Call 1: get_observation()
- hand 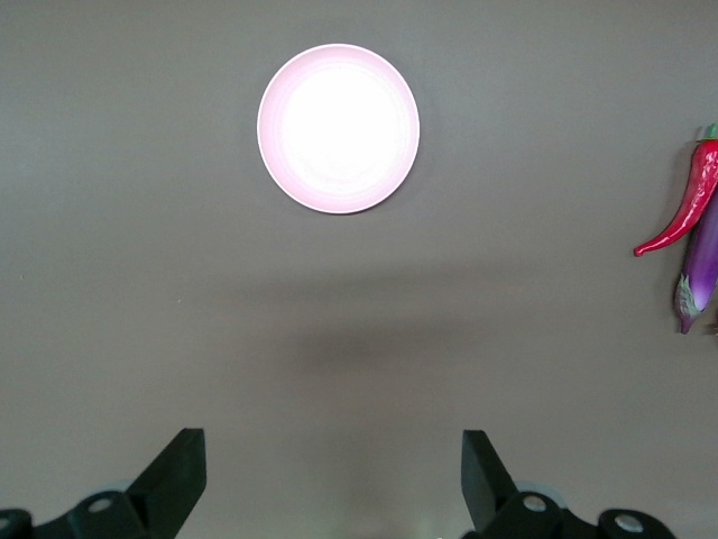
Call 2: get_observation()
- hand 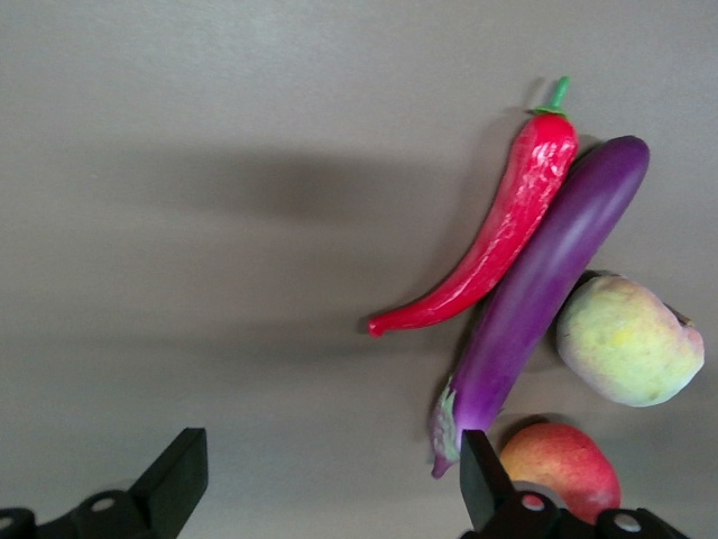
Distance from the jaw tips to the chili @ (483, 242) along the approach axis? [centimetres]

around 8.7 centimeters

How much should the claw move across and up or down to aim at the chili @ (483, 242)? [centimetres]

right: 7.8 centimeters, then up: 7.3 centimeters

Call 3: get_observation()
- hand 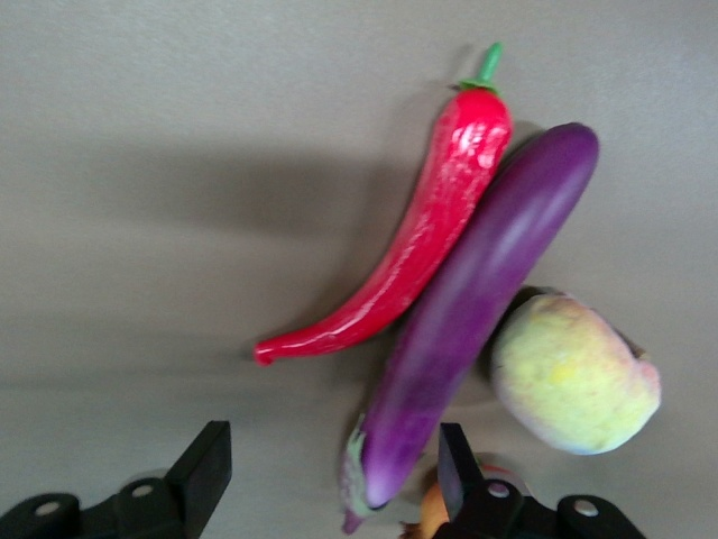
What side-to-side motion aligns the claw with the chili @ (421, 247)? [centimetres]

right: 3.5 centimeters

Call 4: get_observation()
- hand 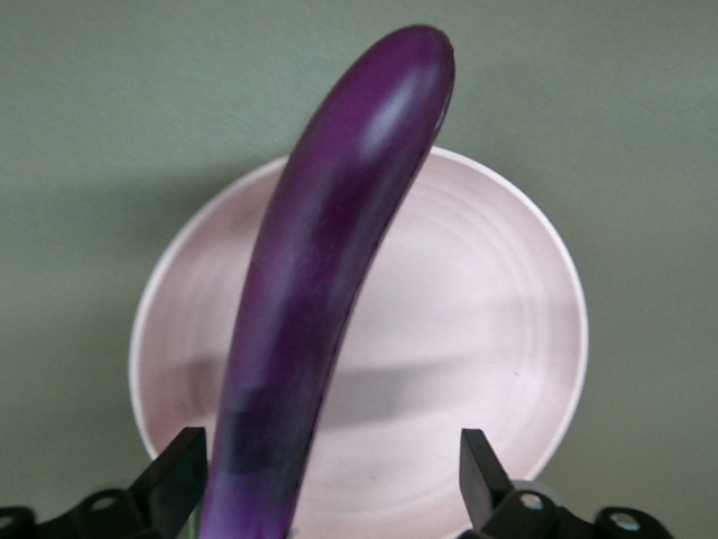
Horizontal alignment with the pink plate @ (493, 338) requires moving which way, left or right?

right

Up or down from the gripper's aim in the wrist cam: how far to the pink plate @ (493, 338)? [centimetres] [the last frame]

up: 2.9 centimeters

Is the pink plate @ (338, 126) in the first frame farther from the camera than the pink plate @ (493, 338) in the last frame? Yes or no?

yes

